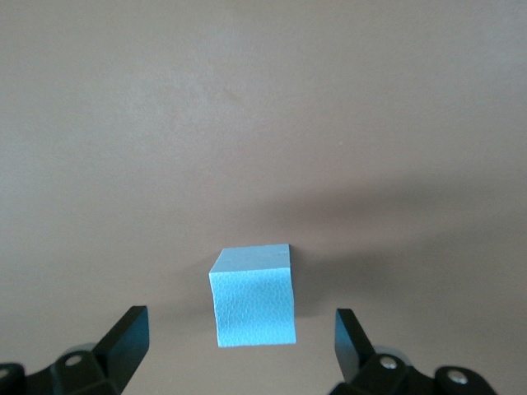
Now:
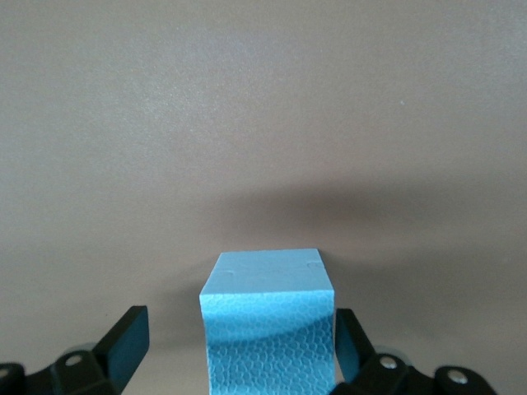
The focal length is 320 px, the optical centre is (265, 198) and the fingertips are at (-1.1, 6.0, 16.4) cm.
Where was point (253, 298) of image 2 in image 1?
[241, 274]
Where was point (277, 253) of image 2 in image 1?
[261, 248]
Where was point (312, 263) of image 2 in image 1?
[282, 253]
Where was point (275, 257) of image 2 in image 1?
[259, 250]
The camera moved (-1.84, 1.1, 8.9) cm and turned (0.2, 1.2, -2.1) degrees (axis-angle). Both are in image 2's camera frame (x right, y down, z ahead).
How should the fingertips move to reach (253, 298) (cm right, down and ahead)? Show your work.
Match in image 1: (241, 274)
Lens distortion: small
Corrected for the turn = (241, 274) rotated by (-0.2, -1.2, 2.1) degrees = (231, 274)
Shift in y = 274 − 298 = -24 px
Pixels from centre = 274 − 198 = 76 px
Depth = (focal length × move down − pixels from centre × move ahead) ÷ shift = (320 × 1.1 − 76 × 8.9) ÷ (-24) = (352 − 676.4) ÷ (-24) = -324.4 ÷ (-24) = 13.5 cm
Right of the camera = (x − centre x) × depth ÷ focal length = (253 − 265) × 13.5 ÷ 320 = -0.5 cm
Down from the camera = (y − centre y) × depth ÷ focal length = (298 − 198) × 13.5 ÷ 320 = 4.2 cm
From the fingertips = (right, down, depth) − fingertips = (-0.5, 4.2, 13.5) − (-1.1, 6.0, 16.4) = (0.6, -1.8, -2.9) cm
Between the fingers? no
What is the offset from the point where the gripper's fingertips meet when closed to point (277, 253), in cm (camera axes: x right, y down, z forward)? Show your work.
Match in image 1: (261, 248)
Lens distortion: small
Corrected for the turn = (261, 248) rotated by (-0.2, -1.2, 2.1) degrees = (252, 249)
Shift in x = 252 − 277 = -25 px
Pixels from centre = 252 − 265 = -13 px
Depth = (focal length × move right − pixels from centre × move ahead) ÷ shift = (320 × (-1.84) − (-13) × 8.9) ÷ (-25) = (-588.8 − (-115.7)) ÷ (-25) = -473.1 ÷ (-25) = 18.9 cm
Right of the camera = (x − centre x) × depth ÷ focal length = (277 − 265) × 18.9 ÷ 320 = 0.7 cm
Down from the camera = (y − centre y) × depth ÷ focal length = (253 − 198) × 18.9 ÷ 320 = 3.2 cm
From the fingertips = (right, down, depth) − fingertips = (0.7, 3.2, 18.9) − (-1.1, 6.0, 16.4) = (1.8, -2.8, 2.5) cm
Between the fingers? no
